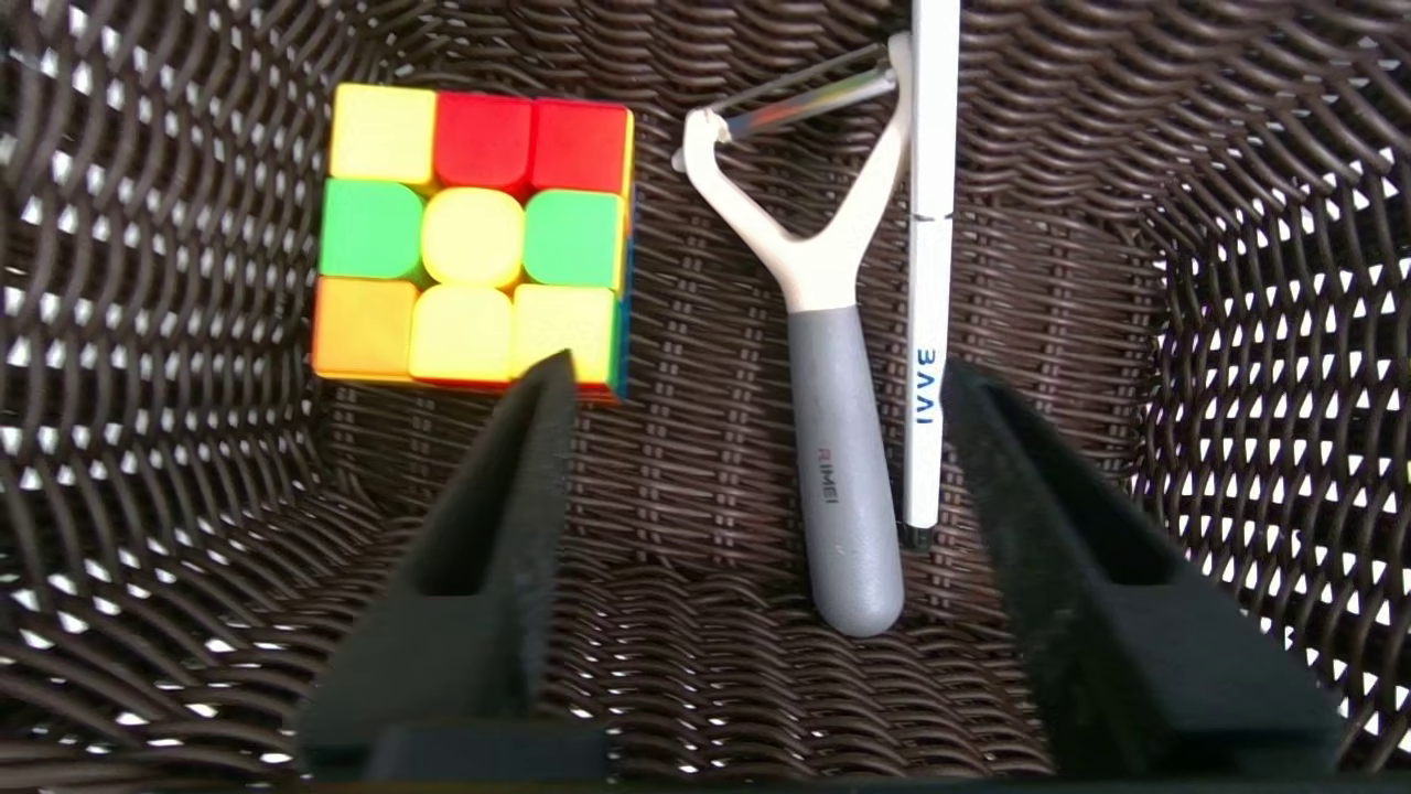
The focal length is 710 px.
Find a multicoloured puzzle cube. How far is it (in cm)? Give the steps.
Location: (471, 237)
Opposite edges: (322, 229), (629, 253)
Size in pixels = sqrt((629 - 322)^2 + (253 - 229)^2) = 308 px
Real size: about 5.8 cm
Distance = focal length * real size / size in pixels = 710 * 5.8 / 308 = 13.4 cm
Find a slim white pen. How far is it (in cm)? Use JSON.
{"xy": [929, 277], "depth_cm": 16.6}
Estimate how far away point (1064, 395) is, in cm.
20.8
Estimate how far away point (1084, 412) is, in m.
0.21
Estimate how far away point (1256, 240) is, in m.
0.19
